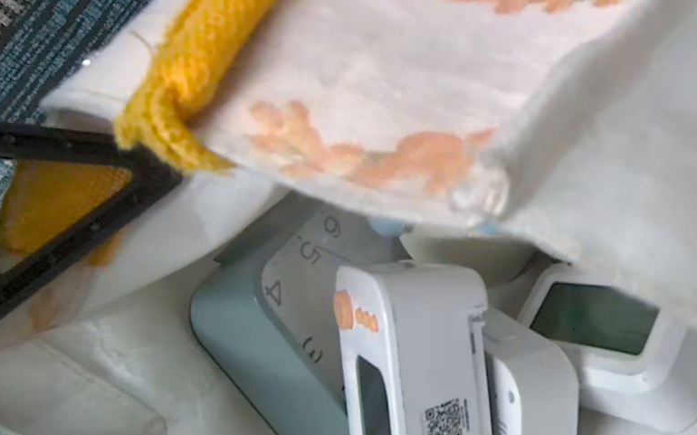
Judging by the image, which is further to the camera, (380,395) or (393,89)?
(380,395)

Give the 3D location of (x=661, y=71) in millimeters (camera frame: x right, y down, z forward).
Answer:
(61, -27, 108)

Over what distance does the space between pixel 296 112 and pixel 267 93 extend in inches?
0.47

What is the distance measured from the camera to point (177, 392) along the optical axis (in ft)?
0.879

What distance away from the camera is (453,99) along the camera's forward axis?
0.119 m

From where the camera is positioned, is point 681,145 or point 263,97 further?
point 263,97

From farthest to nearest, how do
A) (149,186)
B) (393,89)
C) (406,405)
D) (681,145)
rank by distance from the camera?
(149,186) → (406,405) → (393,89) → (681,145)

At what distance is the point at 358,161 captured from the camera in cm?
11.8

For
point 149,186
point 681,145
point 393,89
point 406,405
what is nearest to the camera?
point 681,145

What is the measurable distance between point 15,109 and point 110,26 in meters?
0.116

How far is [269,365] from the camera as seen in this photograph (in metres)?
0.276

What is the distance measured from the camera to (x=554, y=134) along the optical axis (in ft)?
0.314

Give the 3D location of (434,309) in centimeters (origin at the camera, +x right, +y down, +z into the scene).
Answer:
(3.1, 3.0, 21.4)

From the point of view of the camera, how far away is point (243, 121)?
14.2 centimetres

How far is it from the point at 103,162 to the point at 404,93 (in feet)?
0.479

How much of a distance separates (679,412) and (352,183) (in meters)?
0.170

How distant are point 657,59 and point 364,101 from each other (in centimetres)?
6.0

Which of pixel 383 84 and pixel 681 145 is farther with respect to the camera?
pixel 383 84

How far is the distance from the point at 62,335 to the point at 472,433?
14.3 centimetres

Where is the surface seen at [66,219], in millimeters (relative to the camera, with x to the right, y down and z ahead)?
(-90, 0, 236)

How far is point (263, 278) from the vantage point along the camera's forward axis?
26.5cm

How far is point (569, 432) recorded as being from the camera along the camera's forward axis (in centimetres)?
22.5

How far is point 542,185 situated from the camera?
0.310 feet
